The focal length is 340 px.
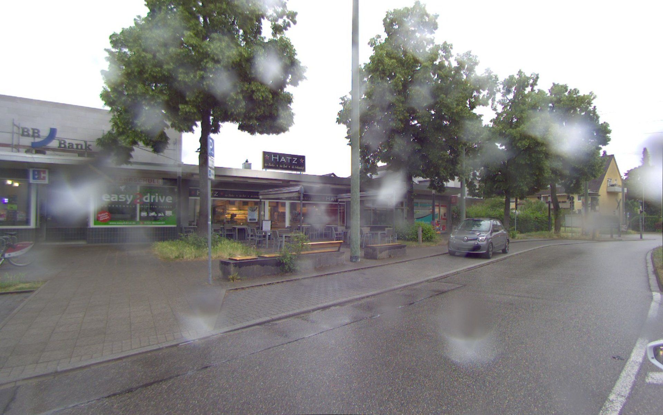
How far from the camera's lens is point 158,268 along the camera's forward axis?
9.31 m

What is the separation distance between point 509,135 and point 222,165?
61.3 feet

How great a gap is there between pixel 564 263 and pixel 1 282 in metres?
15.3

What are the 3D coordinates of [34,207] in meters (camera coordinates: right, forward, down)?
(-13.68, 15.50, -0.12)

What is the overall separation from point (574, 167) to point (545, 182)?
577 cm

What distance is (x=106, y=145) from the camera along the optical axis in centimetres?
1251

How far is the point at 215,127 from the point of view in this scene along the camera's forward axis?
15.6 meters

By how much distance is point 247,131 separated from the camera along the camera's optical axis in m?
16.3

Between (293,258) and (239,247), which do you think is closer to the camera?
(293,258)

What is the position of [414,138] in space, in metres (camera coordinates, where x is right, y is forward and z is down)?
(4.61, 19.56, -3.97)

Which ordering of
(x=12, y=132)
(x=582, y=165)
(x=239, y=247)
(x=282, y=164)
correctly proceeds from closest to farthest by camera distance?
(x=239, y=247) < (x=12, y=132) < (x=282, y=164) < (x=582, y=165)

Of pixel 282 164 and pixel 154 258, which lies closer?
pixel 154 258

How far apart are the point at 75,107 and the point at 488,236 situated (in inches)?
754

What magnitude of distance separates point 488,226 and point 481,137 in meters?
11.0

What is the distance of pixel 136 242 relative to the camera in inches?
621

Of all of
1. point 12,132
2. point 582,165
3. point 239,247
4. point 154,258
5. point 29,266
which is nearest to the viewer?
point 29,266

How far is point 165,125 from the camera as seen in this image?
14466 millimetres

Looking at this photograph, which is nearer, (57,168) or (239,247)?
(239,247)

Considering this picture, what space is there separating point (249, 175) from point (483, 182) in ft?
54.1

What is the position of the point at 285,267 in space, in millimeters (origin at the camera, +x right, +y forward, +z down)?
(-1305, 9110, 1479)

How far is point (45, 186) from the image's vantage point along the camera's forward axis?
1679 centimetres

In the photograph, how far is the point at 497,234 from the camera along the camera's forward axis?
14504 mm

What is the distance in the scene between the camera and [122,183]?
19643 mm
